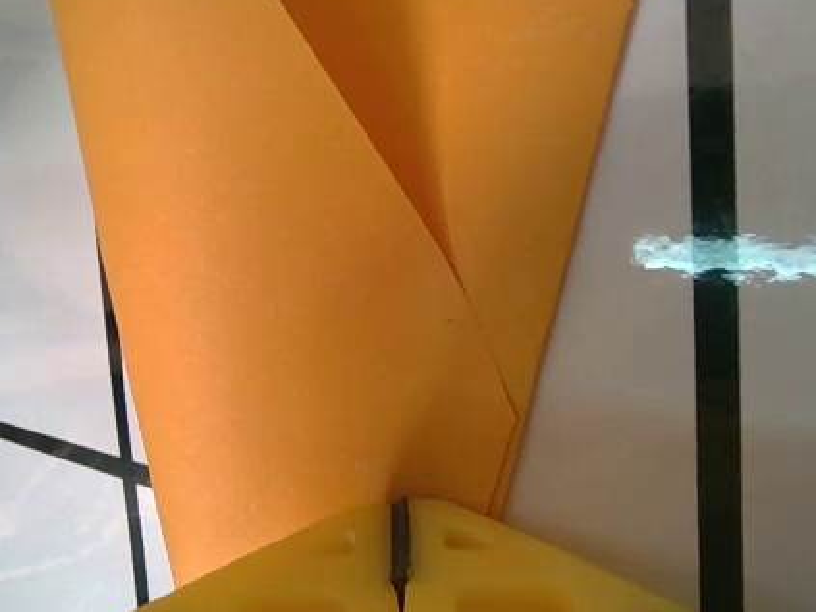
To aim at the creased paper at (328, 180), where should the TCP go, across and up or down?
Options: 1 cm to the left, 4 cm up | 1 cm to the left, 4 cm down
1 cm to the left, 4 cm up
